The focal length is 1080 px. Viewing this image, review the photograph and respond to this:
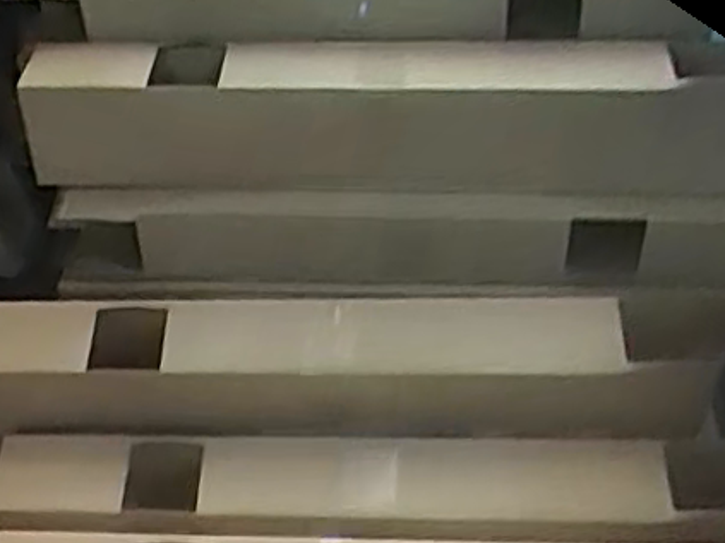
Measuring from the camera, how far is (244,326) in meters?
0.99

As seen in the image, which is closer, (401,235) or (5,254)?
(401,235)

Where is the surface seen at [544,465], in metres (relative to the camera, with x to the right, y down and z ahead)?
(0.161, 0.173, 0.975)

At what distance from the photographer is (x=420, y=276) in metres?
1.03

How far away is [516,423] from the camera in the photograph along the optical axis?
38.73 inches

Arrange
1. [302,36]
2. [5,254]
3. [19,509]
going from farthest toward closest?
1. [5,254]
2. [302,36]
3. [19,509]

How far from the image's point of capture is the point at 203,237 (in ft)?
3.36

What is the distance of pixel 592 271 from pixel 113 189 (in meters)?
0.46

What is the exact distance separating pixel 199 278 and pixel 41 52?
26.3cm

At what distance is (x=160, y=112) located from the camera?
0.98 meters

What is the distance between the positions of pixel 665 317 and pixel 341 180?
32.6 centimetres

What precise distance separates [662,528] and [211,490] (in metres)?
0.39

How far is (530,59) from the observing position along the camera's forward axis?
3.277ft

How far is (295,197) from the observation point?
3.288ft

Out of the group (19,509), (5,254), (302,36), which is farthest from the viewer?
(5,254)

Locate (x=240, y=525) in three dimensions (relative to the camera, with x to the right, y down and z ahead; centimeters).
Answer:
(-10.4, 21.8, 92.3)

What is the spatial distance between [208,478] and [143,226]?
9.75 inches

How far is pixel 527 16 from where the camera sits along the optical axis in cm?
101.7

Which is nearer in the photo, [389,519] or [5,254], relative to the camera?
[389,519]

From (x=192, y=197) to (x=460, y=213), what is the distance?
0.25m

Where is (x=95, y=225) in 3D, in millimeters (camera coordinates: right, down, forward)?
(-261, -45, 1038)

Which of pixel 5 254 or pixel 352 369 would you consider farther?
pixel 5 254

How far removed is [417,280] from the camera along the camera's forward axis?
3.397 ft
